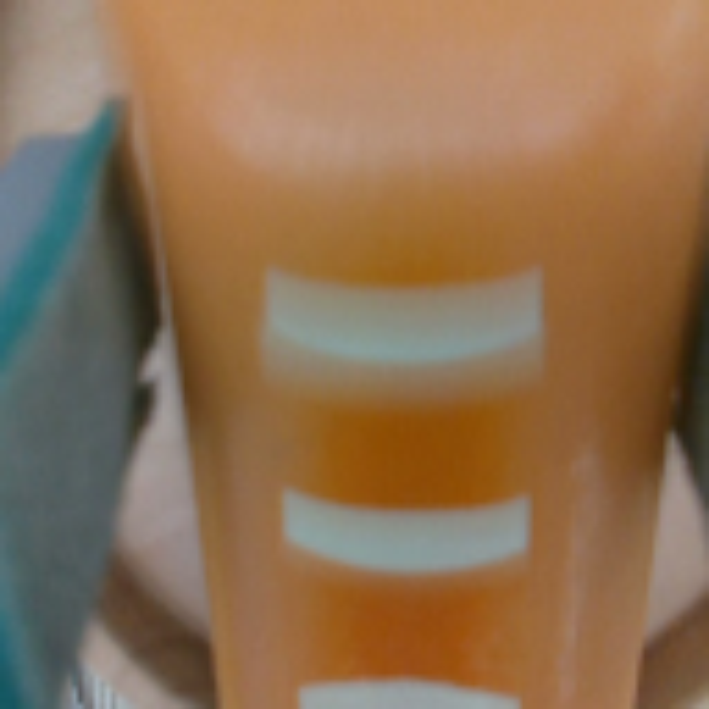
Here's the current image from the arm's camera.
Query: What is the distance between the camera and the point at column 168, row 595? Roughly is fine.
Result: 13 cm
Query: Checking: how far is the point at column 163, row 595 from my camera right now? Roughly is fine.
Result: 13 cm
